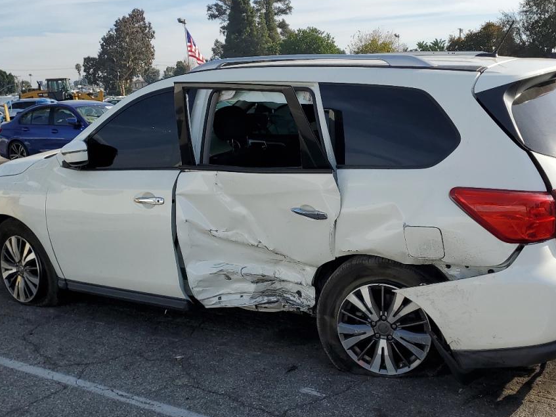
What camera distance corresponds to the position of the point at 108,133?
476 centimetres

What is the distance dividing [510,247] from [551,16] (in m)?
58.5

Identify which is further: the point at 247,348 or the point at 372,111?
the point at 247,348

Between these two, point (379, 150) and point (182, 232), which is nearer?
point (379, 150)

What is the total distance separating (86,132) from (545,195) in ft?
10.7

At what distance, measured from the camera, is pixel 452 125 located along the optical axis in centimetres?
338

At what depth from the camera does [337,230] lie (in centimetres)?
365

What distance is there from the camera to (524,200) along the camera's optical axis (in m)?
3.10

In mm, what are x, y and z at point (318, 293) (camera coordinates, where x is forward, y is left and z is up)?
(3948, -245, -512)

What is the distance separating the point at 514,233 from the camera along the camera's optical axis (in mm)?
3119

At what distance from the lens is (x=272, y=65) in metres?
4.19

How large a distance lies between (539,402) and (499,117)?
1526mm

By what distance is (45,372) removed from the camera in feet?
13.9

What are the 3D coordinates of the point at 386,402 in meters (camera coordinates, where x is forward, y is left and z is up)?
(3.56, -0.59, -1.05)

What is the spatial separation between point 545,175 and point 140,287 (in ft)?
9.02

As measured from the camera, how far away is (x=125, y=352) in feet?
14.7

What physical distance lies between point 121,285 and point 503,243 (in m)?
2.70

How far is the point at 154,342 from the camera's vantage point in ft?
15.2

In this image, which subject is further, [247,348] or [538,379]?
[247,348]

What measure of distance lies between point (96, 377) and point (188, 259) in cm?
92

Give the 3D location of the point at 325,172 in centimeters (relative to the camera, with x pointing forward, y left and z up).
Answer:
(371, -27, 20)
